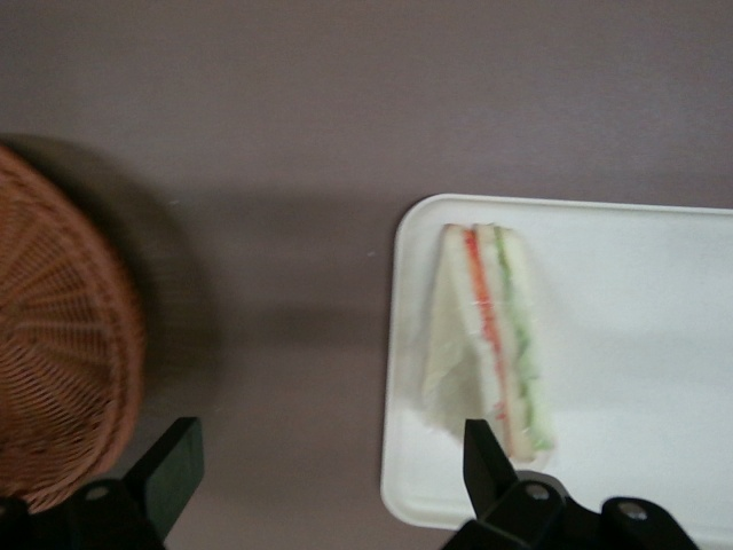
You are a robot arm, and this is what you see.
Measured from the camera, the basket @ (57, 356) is 0.348 metres away.
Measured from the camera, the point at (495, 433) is 0.235 metres away.
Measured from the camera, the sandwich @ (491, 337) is 0.259 metres away.
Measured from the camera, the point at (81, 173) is 0.324 metres away.
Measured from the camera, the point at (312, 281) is 0.330 metres away.
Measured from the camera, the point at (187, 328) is 0.348 metres away.
